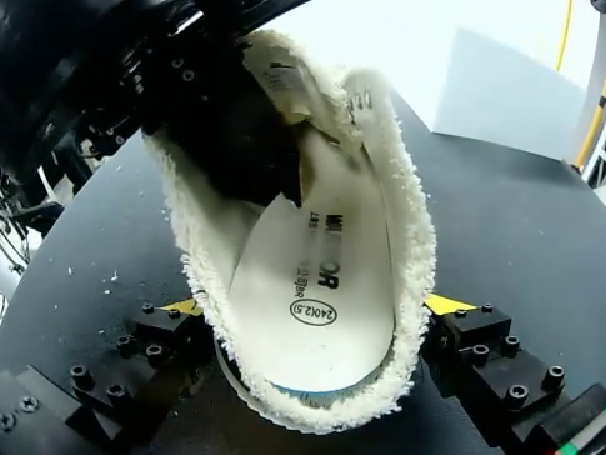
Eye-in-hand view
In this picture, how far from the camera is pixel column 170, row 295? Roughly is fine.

13 cm

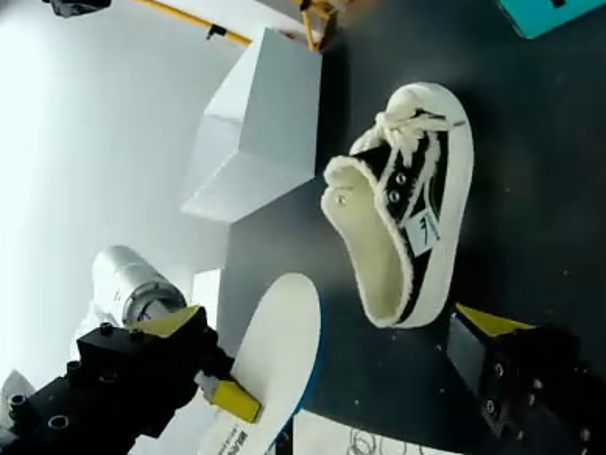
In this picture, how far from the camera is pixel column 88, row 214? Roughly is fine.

137 cm

